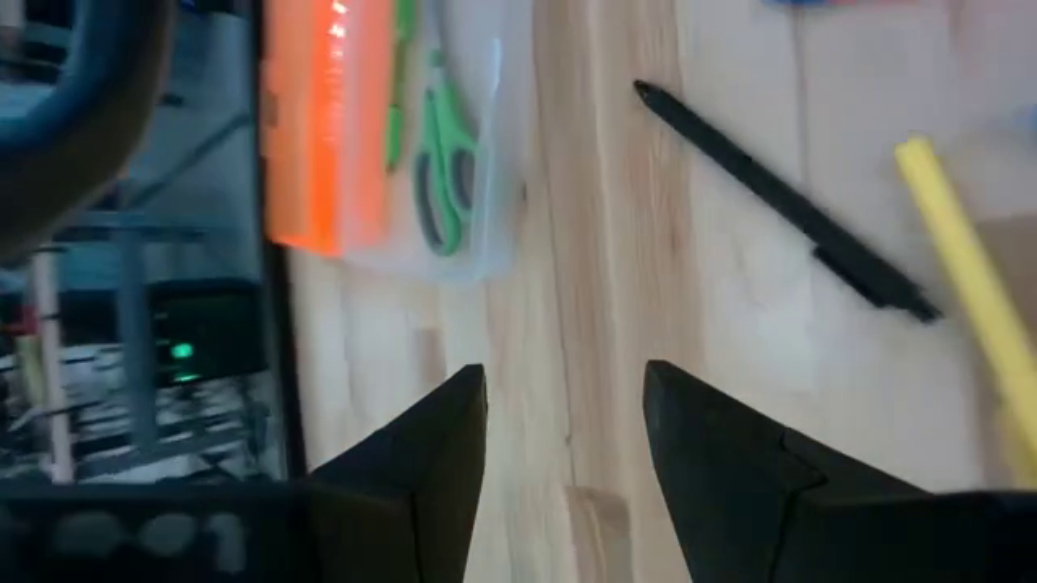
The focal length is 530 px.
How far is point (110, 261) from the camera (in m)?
2.591
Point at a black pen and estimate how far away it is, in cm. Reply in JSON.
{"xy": [848, 258], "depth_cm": 17.6}
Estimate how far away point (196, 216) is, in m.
3.188
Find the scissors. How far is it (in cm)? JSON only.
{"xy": [444, 164], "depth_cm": 30.4}
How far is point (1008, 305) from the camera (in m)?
0.154
